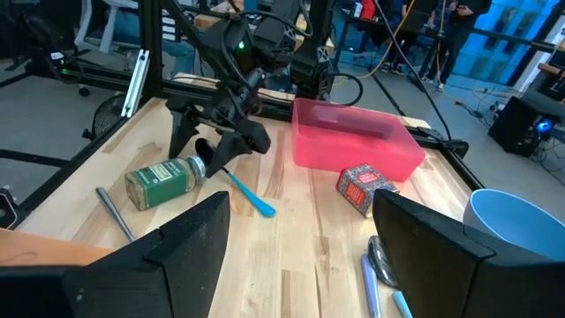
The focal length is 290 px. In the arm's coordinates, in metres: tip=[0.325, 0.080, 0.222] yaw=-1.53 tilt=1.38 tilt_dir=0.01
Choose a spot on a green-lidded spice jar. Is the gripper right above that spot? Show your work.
Green-lidded spice jar: at (161, 181)
Going straight down, the gripper lands: below the image
Error right in the image ≈ -0.147 m
Error up in the image ≈ 0.226 m
Image right, in the arm's axes = (cos(yaw), sin(yaw)) = (cos(-1.53), sin(-1.53)) = (0.041, -0.999)
Image up, in the arm's axes = (-sin(yaw), cos(yaw)) = (0.999, 0.041)
Move = error right * image right + error up * image up = -0.147 * (0.041, -0.999) + 0.226 * (0.999, 0.041) = (0.220, 0.156) m
Target = tip + move = (0.325, 0.080) + (0.220, 0.156) = (0.545, 0.236) m
Distance to move = sqrt(0.220^2 + 0.156^2) = 0.270 m
Lined up (within 0.02 m)? 0.270 >= 0.02, so no
